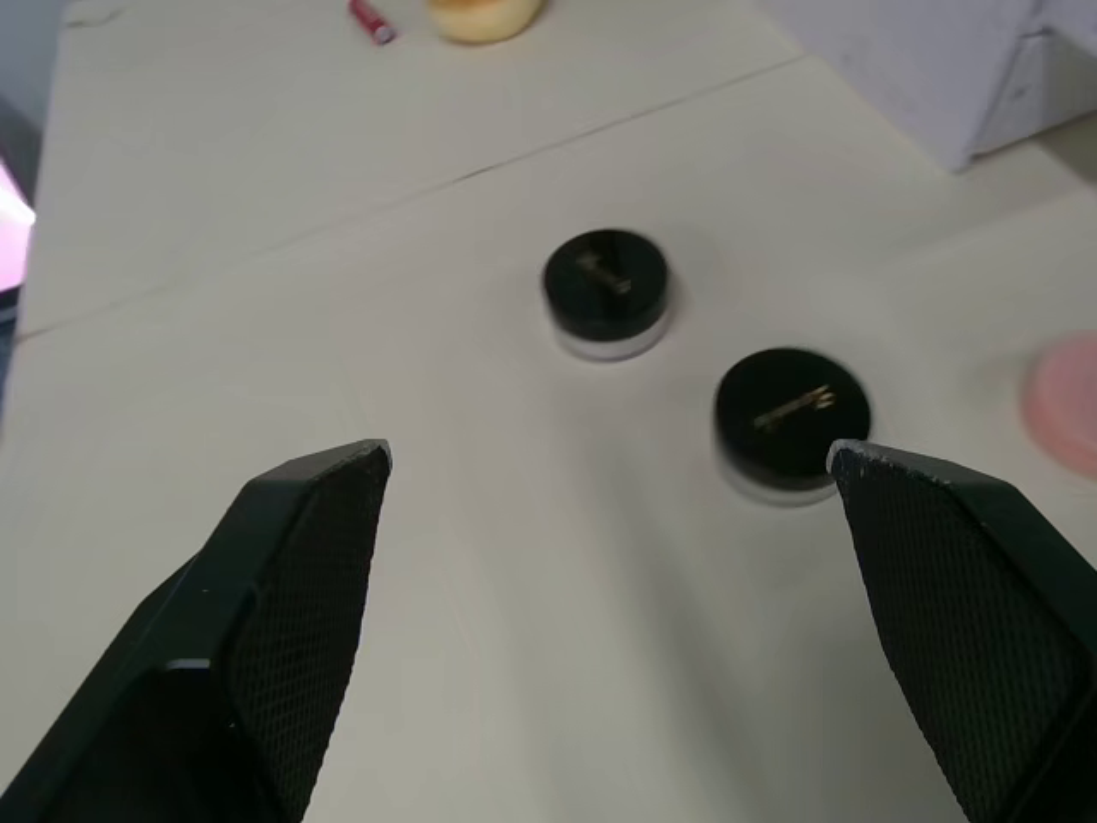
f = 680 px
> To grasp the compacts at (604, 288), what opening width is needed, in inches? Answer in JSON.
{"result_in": 2.0}
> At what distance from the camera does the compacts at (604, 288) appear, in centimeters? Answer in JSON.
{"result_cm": 27.3}
